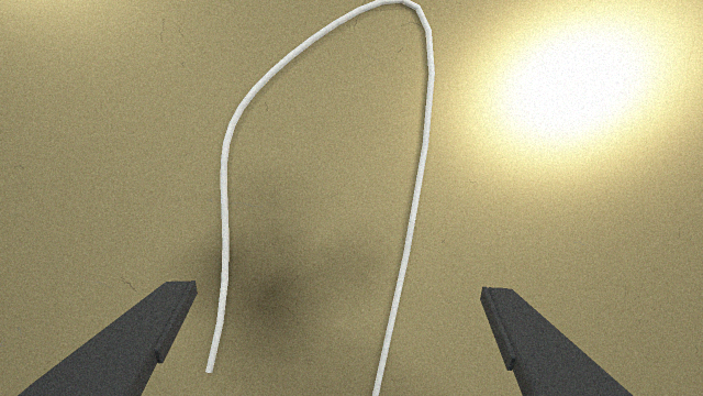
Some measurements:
From where the picture was taken, the spot at column 89, row 274 is about 19.3 centimetres away.
A string stretched from the spot at column 89, row 274 to the spot at column 559, row 55 would measure 26.5 centimetres.
In camera coordinates, the spot at column 76, row 50 has a depth of 19.5 centimetres.
Of the spot at column 218, row 175 and the spot at column 602, row 319, the one sitting further away is the spot at column 602, row 319.
The estimated distance from the spot at column 76, row 50 to the spot at column 602, row 319 is 30.1 centimetres.
The spot at column 510, row 111 appears at a camera distance of 23.4 centimetres.
The distance from the camera to the spot at column 453, row 188 is 22.7 centimetres.
